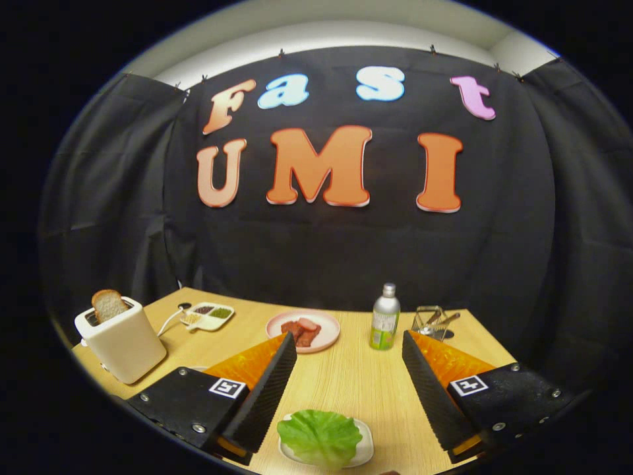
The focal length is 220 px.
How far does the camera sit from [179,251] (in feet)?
3.41

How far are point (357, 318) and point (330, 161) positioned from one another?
1.962 feet

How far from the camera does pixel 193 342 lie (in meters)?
0.43

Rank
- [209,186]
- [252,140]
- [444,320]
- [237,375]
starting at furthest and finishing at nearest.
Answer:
1. [209,186]
2. [252,140]
3. [444,320]
4. [237,375]

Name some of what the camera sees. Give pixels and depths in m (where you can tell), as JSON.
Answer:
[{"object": "wooden table", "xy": [351, 382], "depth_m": 0.327}, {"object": "silver cap", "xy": [389, 289], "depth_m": 0.423}, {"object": "cream toaster", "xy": [120, 339]}, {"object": "white divided dish", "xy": [207, 315], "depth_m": 0.565}, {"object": "small white tray", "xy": [366, 452]}, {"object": "pink plate", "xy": [328, 322], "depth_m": 0.551}]

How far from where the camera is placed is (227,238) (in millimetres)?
907

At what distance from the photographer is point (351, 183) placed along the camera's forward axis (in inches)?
28.13

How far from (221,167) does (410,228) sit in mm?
842

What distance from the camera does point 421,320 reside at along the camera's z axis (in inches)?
19.02

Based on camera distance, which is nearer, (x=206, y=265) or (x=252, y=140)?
(x=252, y=140)

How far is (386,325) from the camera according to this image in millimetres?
415

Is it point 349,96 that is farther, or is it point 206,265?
point 206,265

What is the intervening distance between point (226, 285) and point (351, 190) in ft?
2.51

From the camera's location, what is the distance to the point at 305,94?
702 mm

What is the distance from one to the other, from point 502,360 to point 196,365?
696mm

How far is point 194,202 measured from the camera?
0.95m

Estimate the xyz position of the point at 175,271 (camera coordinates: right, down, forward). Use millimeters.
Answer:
(-835, 208, 1051)

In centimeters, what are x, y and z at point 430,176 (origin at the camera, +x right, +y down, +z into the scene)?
(37.9, -24.6, 63.9)
